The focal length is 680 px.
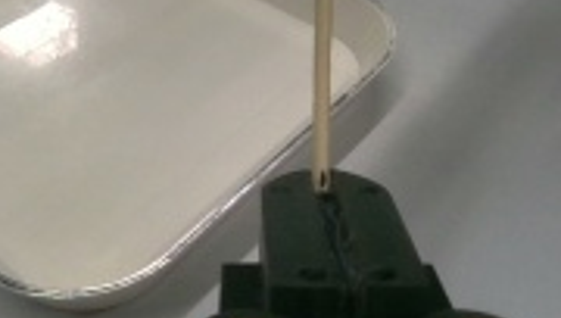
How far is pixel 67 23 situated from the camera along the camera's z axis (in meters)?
0.233

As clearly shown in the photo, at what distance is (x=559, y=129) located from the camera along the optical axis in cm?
22.0

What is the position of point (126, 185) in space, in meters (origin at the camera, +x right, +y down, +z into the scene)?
(-0.043, 0.007, 0.186)

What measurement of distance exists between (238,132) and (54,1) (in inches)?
3.61

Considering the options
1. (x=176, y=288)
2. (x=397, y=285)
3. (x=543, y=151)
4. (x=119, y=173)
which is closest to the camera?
(x=397, y=285)

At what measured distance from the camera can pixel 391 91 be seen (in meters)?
0.226

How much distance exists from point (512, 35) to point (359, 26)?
0.063m

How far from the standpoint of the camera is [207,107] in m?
0.210

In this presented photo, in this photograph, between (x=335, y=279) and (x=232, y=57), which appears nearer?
(x=335, y=279)

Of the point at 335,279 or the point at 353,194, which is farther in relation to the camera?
the point at 353,194

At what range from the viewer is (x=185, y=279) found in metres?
0.168

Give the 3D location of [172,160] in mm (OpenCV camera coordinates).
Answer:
(-31, 1, 194)

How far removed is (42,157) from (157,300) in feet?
0.191

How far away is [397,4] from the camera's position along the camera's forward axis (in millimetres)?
261

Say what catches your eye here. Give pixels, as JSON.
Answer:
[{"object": "thin wooden skewer", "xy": [322, 48]}]

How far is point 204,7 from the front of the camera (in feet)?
0.803

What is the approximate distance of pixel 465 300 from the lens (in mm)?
172

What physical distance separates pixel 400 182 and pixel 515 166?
0.122 ft
